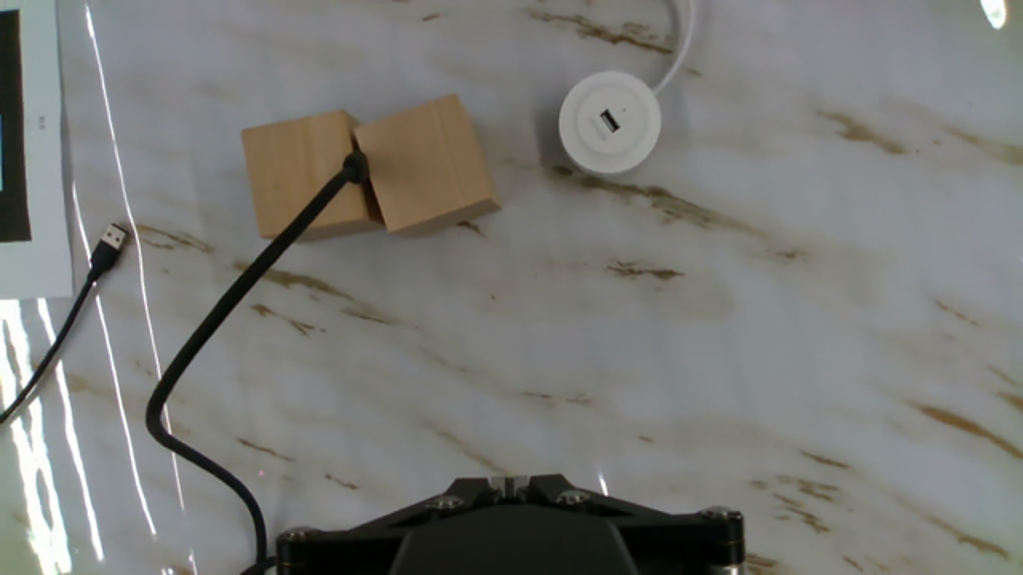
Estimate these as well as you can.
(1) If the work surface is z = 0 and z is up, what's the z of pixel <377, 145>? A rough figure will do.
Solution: about 6 cm
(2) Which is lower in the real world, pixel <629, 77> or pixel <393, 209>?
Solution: pixel <629, 77>
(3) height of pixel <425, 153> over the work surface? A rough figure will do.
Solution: about 6 cm
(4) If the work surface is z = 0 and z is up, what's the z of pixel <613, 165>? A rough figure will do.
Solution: about 2 cm
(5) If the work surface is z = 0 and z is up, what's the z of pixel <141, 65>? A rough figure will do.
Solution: about 0 cm
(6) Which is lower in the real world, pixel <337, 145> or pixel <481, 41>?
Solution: pixel <481, 41>
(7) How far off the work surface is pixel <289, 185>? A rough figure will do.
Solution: about 6 cm
